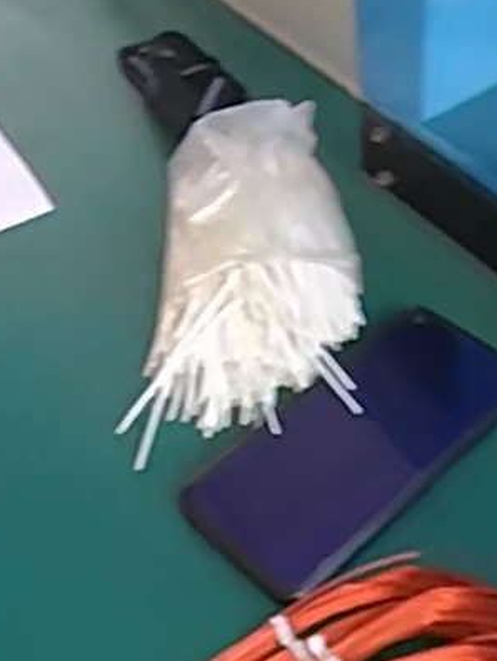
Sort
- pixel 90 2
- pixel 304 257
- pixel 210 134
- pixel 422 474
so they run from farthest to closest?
pixel 90 2 → pixel 210 134 → pixel 304 257 → pixel 422 474

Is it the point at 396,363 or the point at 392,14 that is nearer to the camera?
the point at 396,363

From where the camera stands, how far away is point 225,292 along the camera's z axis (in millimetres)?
515

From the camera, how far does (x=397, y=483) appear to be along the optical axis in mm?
451

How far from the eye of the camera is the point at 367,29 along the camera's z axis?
605 millimetres

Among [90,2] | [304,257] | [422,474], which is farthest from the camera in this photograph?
[90,2]

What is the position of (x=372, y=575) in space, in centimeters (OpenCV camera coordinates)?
(5.1, 10.1, 42.2)

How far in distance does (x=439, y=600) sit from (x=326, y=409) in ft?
0.37

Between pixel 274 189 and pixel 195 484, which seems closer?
pixel 195 484

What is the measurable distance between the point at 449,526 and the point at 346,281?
148 millimetres

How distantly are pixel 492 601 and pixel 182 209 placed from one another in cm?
27.6

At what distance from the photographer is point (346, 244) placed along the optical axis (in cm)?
53.9

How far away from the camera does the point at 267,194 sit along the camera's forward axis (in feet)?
1.79

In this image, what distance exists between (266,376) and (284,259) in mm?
65

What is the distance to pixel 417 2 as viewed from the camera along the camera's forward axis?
601 millimetres

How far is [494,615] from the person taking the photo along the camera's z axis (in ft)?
1.29

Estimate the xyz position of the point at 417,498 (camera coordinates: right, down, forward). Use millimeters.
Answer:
(74, 73, 447)

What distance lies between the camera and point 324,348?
0.51 metres

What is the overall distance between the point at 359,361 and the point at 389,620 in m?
0.14

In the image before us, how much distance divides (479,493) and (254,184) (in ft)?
0.68

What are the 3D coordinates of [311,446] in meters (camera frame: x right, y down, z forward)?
(0.029, 0.053, 0.467)

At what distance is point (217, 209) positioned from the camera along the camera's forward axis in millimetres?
545
